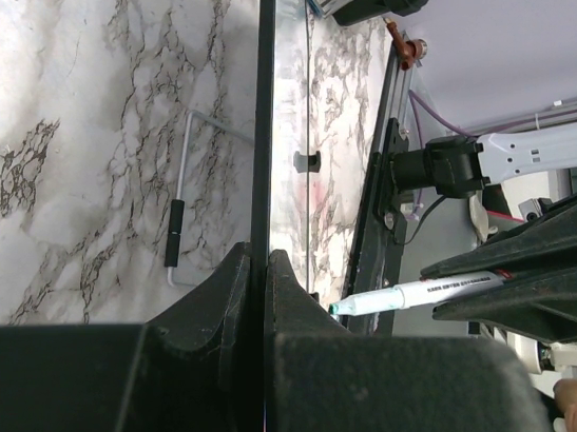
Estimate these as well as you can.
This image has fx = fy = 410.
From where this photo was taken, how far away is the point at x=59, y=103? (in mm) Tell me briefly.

The camera is 263 mm from the point at x=59, y=103.

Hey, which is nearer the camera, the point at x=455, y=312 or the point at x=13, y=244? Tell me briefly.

The nearer one is the point at x=455, y=312.

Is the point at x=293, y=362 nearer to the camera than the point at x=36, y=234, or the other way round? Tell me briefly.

The point at x=293, y=362 is nearer.

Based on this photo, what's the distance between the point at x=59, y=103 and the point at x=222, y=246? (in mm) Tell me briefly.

Straight line: 172 mm.

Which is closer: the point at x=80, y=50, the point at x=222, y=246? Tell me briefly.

the point at x=80, y=50

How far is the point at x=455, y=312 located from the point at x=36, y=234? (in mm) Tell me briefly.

That's roughly 235 mm.

